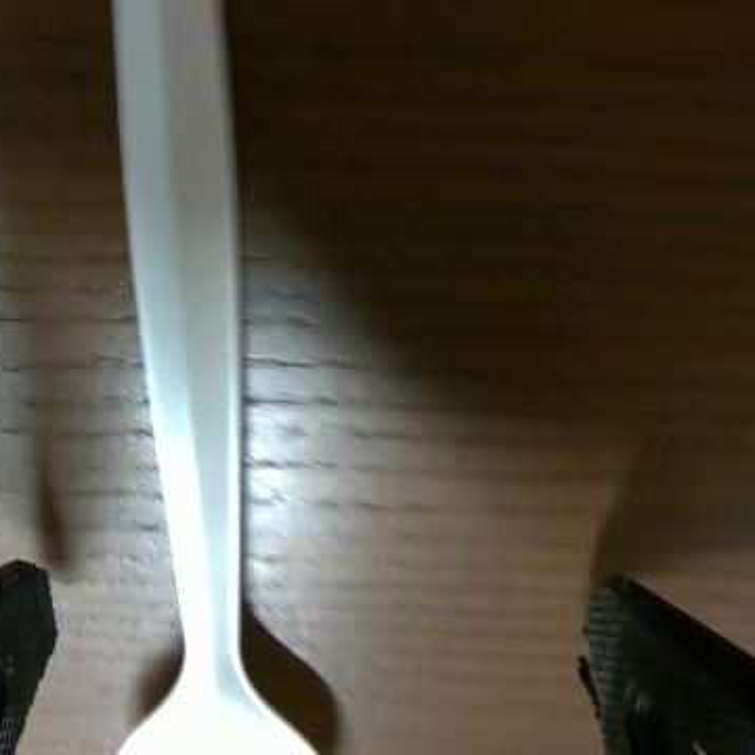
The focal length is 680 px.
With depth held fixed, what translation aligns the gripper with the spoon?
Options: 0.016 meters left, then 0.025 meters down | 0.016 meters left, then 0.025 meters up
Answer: 0.016 meters left, then 0.025 meters down
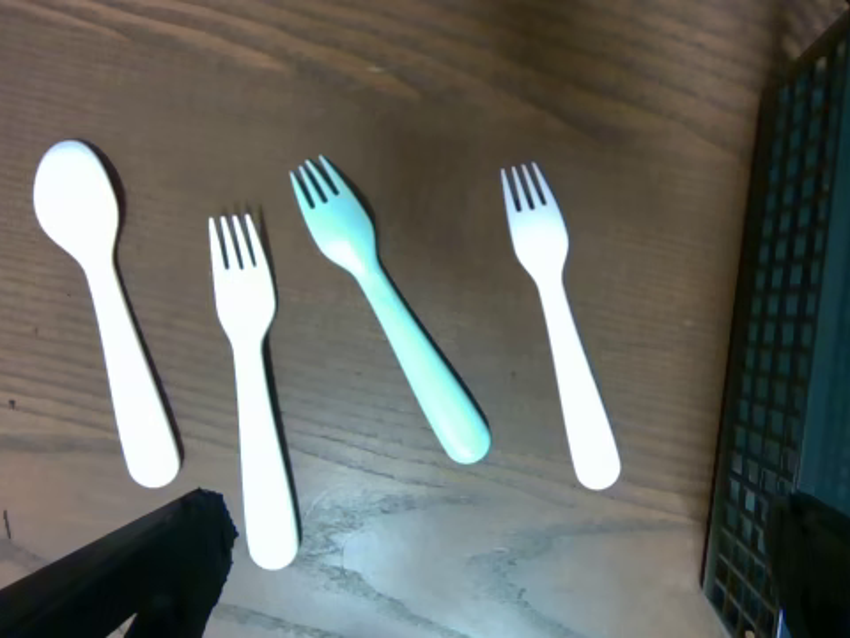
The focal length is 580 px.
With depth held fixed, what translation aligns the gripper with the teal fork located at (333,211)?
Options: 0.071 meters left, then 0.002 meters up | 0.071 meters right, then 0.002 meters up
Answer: 0.071 meters left, then 0.002 meters up
